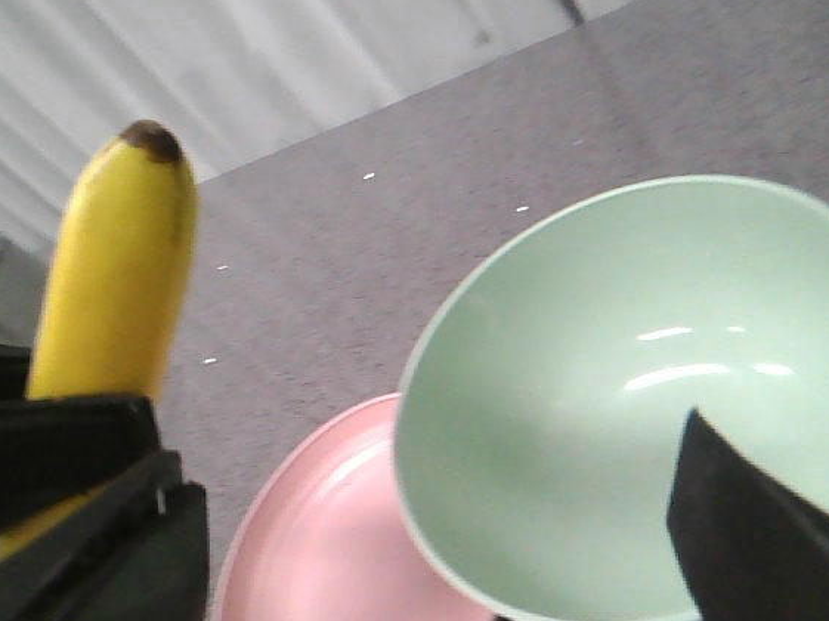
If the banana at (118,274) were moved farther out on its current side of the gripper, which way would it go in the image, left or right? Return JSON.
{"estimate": "left"}
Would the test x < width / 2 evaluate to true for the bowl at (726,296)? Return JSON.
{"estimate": "no"}
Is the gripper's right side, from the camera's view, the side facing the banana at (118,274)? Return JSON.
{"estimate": "no"}
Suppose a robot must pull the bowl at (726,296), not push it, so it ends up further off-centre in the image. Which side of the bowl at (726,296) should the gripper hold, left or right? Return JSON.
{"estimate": "right"}
